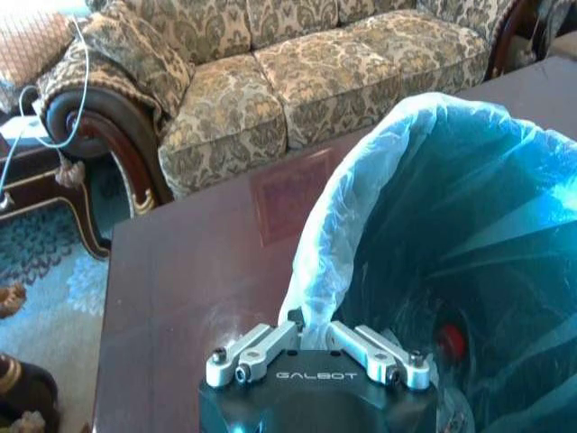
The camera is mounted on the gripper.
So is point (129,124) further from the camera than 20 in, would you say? yes
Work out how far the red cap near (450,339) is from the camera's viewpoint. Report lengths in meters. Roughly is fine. It's roughly 0.32 m from the lens.
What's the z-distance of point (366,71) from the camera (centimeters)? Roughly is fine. It's about 130 cm away.
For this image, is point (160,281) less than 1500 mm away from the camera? yes
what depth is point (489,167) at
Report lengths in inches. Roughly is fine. I'd estimate 11 in.
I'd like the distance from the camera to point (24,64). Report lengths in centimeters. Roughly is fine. It's about 119 cm away.
